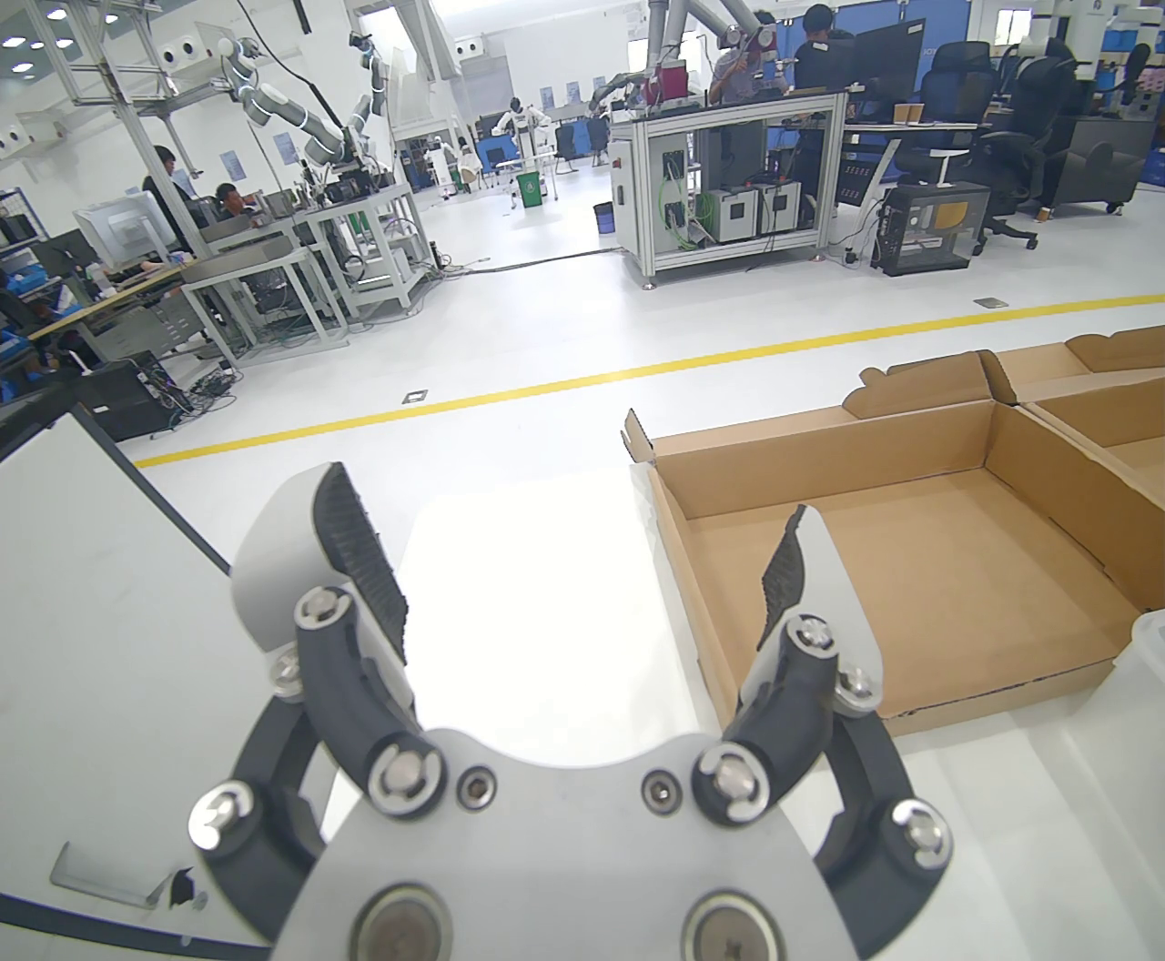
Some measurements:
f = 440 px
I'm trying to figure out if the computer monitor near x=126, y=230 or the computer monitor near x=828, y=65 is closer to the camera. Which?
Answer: computer monitor near x=828, y=65
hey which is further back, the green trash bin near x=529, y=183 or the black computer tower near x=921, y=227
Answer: green trash bin
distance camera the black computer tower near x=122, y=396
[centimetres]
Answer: 241.2
